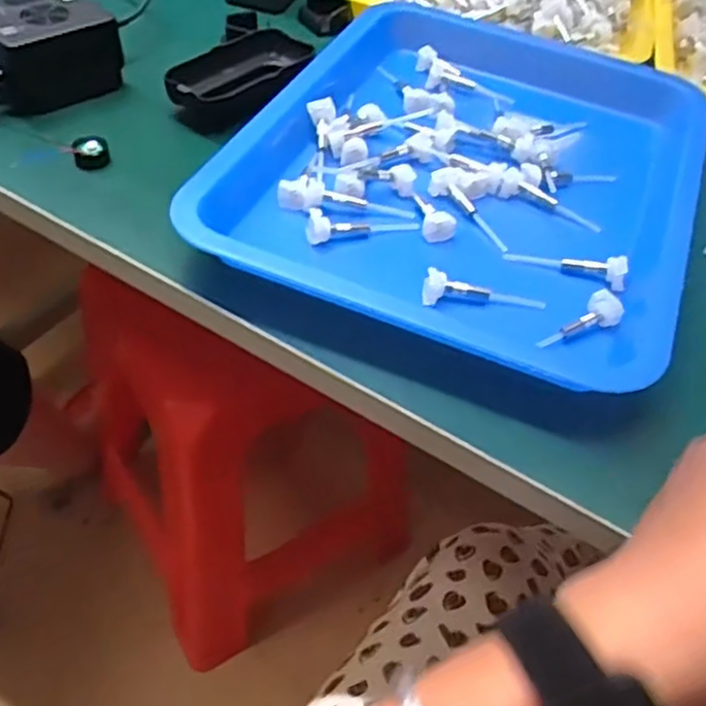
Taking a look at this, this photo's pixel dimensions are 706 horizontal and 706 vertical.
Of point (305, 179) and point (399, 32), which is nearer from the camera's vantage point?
point (305, 179)

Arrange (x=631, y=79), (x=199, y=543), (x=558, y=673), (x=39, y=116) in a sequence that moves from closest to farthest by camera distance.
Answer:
(x=558, y=673), (x=39, y=116), (x=631, y=79), (x=199, y=543)

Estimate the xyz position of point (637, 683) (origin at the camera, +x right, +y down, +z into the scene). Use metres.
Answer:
(0.077, 0.090, 0.196)

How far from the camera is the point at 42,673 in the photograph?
0.955 meters

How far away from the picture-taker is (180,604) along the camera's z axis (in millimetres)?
920

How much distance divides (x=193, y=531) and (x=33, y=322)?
0.512 m

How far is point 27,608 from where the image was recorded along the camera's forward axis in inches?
38.07

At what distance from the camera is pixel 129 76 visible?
0.531 meters

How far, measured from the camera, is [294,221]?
0.426 meters

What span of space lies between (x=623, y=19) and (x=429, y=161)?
27.3 centimetres

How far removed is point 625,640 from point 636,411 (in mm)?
178

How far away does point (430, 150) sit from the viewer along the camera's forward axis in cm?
47.2

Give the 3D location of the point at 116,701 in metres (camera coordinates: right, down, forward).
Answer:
(-0.312, 0.461, 0.960)

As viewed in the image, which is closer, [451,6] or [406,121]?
[406,121]

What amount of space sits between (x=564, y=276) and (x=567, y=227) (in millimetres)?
57

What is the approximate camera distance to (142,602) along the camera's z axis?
991 mm

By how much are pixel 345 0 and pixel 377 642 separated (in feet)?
1.629

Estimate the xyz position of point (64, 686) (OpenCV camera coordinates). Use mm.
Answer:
(-380, 439, 956)

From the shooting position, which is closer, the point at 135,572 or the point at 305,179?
the point at 305,179

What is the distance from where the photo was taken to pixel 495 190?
45.6cm

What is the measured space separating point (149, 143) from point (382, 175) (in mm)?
157

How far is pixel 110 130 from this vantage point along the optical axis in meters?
0.476

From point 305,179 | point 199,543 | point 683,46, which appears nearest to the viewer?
point 305,179
